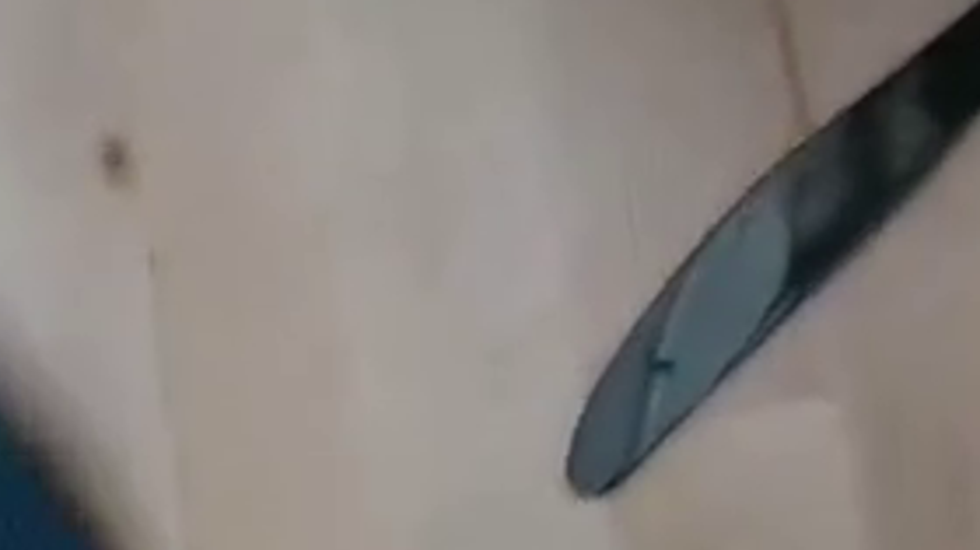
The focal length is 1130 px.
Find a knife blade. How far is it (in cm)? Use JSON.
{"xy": [813, 222], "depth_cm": 19.7}
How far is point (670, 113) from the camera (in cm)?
20.6
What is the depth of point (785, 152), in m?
0.20
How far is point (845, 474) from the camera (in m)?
0.20
